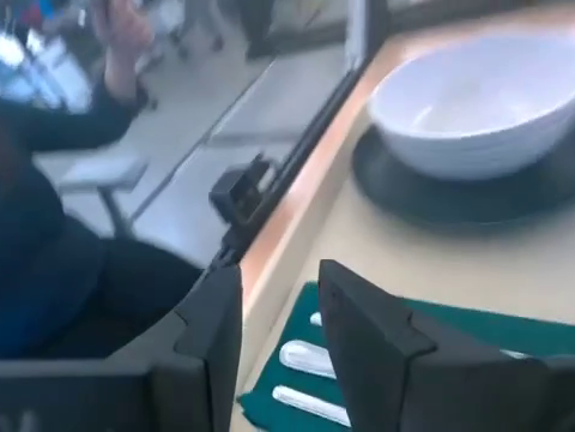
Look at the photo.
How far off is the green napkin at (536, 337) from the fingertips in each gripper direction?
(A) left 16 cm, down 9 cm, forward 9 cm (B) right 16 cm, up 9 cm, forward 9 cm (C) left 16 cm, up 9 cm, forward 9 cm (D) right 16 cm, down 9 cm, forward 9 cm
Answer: (D)
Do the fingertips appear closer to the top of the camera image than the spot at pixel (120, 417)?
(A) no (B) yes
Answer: (B)
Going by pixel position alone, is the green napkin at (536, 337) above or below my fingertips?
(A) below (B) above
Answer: (A)
